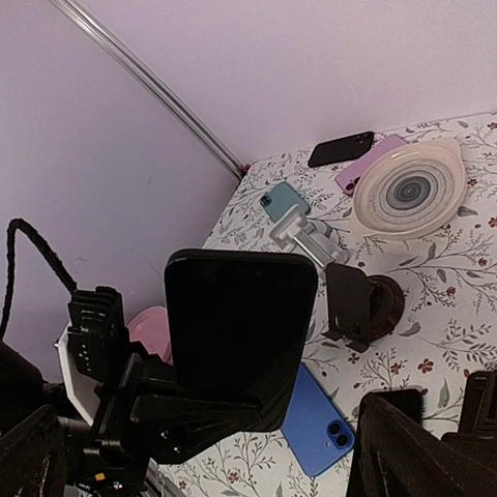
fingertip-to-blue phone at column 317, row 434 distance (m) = 0.33
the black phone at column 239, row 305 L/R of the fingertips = right
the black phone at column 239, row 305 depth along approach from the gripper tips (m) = 0.08
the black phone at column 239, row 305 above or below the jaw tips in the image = above
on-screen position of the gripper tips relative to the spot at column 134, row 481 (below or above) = above
